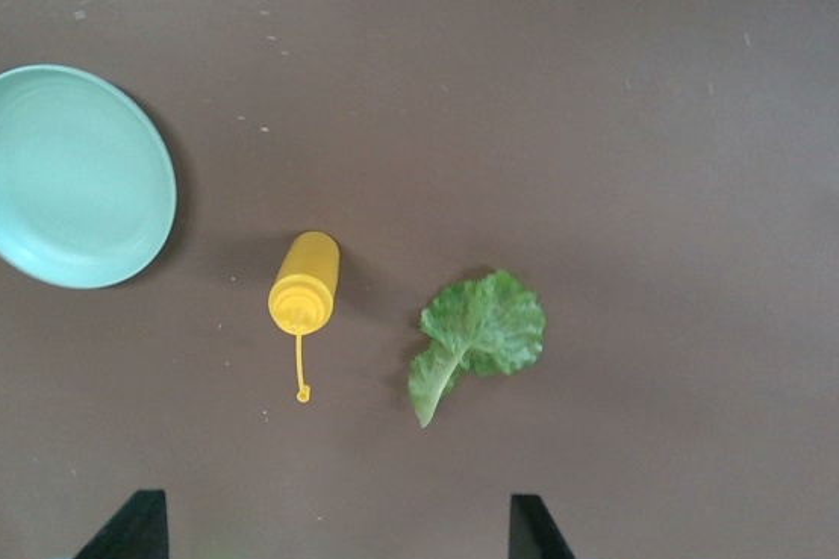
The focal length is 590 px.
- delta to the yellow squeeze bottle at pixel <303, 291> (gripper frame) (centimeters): left 4.4 / up 3.1 / forward 26.4
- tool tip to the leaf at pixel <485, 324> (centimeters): 42.1
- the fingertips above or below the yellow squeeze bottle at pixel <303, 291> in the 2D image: below
